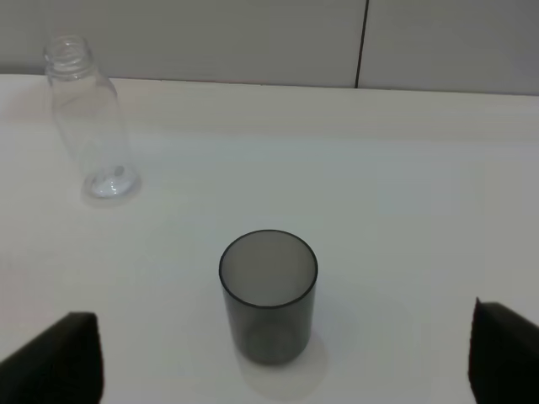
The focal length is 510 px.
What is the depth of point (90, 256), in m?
0.488
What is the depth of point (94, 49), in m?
0.675
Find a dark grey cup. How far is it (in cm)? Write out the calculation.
Location: (268, 268)
Edge pixels: (257, 361), (273, 230)
Apparent span = √((273 − 257)² + (361 − 230)²) = 132 px
Real span ≈ 10.5 cm
Distance = focal length × real span ÷ apparent span = 510 × 10.5 ÷ 132 = 40.6 cm
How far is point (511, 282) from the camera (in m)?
0.455
